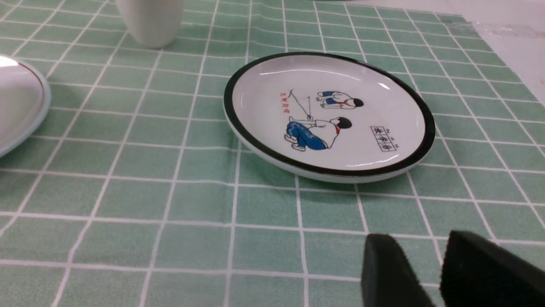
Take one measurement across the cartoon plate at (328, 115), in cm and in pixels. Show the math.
True size ≈ 18.7 cm
Edge pixels: (224, 95), (433, 140)
Size in the image = √((433 - 224)² + (140 - 95)²) = 214 px
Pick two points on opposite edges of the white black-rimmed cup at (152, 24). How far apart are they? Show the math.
True size ≈ 5.8 cm
Edge pixels: (125, 24), (180, 24)
Size in the image = 180 - 125 = 55 px
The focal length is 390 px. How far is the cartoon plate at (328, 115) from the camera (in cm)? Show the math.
Distance from the camera = focal length × true size / size in the image = 390 × 18.7 / 214 = 34.1 cm
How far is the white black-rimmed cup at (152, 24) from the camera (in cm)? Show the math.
Distance from the camera = focal length × true size / size in the image = 390 × 5.8 / 55 = 41.1 cm
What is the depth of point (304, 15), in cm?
55.6
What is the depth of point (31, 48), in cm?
41.1
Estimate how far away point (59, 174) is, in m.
0.289
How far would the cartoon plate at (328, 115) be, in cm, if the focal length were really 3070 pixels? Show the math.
Distance from the camera = focal length × true size / size in the image = 3070 × 18.7 / 214 = 268.3 cm
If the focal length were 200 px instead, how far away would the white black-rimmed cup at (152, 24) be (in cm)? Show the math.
Distance from the camera = focal length × true size / size in the image = 200 × 5.8 / 55 = 21.1 cm
